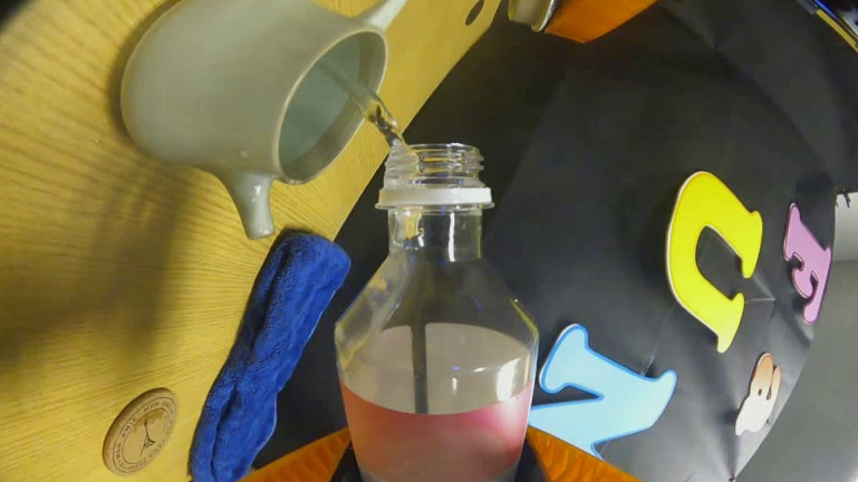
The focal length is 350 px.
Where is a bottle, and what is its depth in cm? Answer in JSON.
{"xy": [435, 331], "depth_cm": 7.9}
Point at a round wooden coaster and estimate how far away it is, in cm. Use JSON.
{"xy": [152, 410], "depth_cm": 20.4}
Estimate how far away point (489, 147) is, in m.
0.475
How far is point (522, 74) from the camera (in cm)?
47.8
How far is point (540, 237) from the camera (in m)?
0.477
